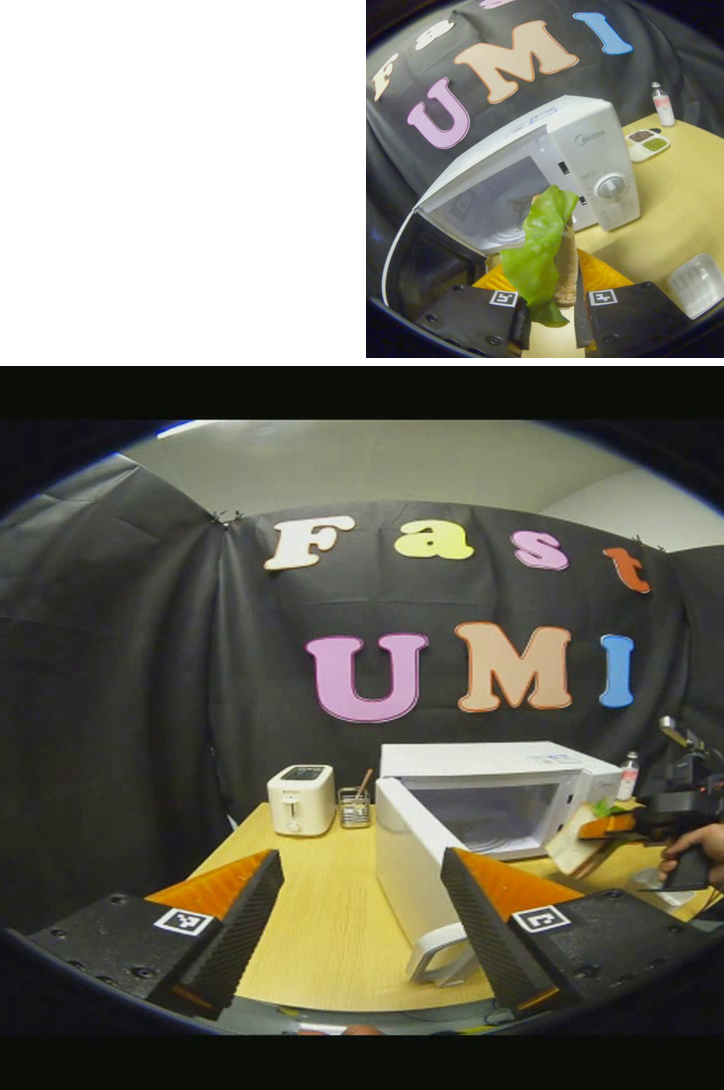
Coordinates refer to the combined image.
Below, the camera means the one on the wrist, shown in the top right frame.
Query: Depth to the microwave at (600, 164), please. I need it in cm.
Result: 20.1 cm
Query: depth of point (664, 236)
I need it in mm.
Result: 220 mm
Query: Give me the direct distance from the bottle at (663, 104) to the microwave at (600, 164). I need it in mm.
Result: 459 mm
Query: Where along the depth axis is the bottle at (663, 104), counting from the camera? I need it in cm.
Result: 37.0 cm
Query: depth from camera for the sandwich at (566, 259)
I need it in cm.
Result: 9.9 cm
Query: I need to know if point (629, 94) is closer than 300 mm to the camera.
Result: no
